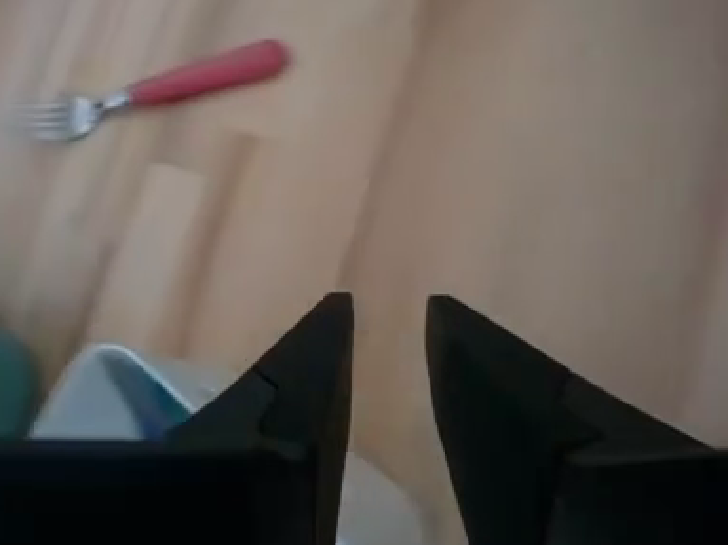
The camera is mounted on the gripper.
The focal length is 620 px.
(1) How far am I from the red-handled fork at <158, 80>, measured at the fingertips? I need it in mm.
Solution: 277mm
